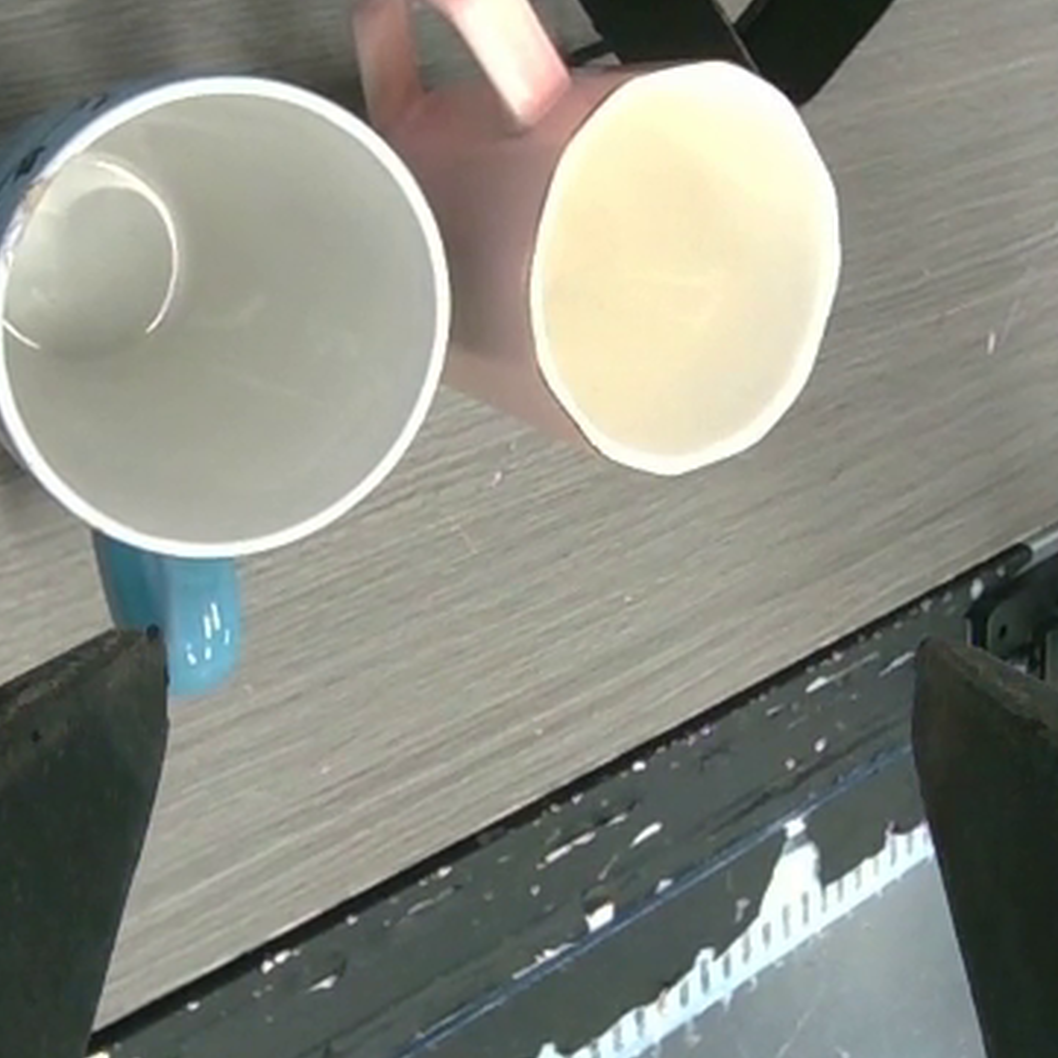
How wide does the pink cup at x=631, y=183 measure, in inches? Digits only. 2.8
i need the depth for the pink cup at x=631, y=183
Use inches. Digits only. 10.5
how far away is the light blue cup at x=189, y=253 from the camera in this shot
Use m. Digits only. 0.301
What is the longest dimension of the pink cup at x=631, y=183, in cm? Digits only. 11.2
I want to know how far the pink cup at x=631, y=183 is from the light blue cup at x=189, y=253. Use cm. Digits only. 10.9
